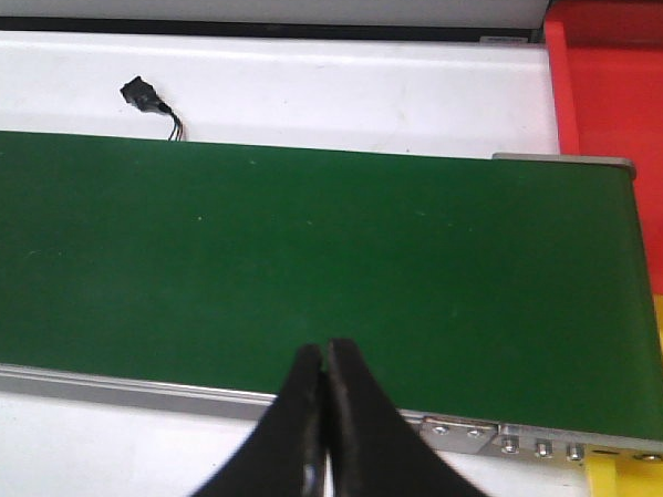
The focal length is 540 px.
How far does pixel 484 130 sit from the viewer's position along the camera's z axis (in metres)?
0.413

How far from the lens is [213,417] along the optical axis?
0.326 m

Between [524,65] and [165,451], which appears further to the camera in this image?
[524,65]

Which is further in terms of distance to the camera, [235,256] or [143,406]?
[143,406]

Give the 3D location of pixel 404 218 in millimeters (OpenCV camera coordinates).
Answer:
(40, -16, 299)

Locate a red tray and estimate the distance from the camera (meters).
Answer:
[617, 73], 0.428 meters

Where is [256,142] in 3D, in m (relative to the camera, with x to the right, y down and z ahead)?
(-0.059, -0.083, 0.421)

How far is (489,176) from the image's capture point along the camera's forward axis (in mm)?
308

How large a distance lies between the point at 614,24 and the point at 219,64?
0.316 m

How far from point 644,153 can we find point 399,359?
0.845ft

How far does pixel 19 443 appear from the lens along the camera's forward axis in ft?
1.068

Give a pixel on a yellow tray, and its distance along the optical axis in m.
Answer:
(641, 488), 0.293 m

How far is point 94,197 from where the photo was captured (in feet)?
1.041

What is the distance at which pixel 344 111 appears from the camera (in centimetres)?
43.1

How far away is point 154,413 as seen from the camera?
0.329 m

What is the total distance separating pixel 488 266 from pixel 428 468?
225 millimetres

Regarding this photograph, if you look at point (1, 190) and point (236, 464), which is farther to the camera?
point (1, 190)

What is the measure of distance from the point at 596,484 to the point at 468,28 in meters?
0.351

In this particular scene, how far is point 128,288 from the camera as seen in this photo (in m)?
0.290
